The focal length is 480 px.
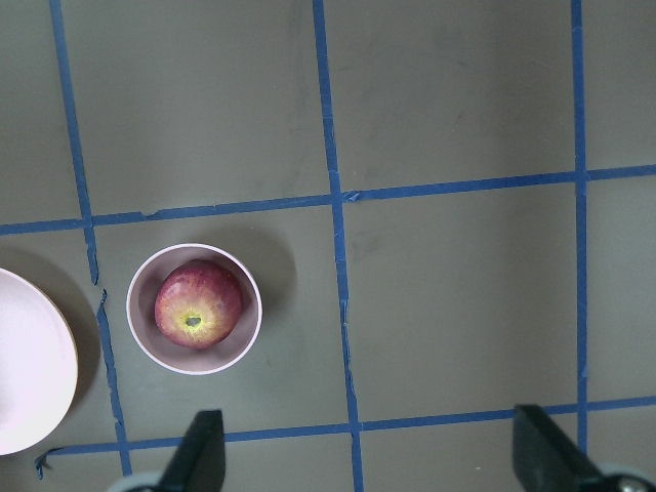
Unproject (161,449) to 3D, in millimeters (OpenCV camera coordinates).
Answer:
(-176, 212, 499)

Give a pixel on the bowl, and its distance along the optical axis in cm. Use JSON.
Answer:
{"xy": [138, 329], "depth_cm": 42.9}

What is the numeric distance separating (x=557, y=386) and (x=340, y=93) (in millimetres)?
365

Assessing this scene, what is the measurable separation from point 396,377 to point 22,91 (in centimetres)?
45.4

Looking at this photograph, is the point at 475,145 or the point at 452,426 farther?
the point at 452,426

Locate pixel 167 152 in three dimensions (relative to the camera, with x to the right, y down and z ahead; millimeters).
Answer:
(-154, -91, 452)

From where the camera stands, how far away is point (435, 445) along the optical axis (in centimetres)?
49.7

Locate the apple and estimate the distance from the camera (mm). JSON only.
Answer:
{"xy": [198, 313], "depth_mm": 407}

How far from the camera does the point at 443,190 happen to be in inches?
17.93

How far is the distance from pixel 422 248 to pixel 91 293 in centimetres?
33.1

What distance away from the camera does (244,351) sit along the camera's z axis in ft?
1.400

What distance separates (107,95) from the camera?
0.444m

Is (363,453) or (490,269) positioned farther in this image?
(363,453)

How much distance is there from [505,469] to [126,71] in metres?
0.550

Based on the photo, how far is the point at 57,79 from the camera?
0.441 metres

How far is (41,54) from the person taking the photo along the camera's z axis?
438 millimetres

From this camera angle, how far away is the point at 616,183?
1.491ft

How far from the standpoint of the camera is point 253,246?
0.467 meters
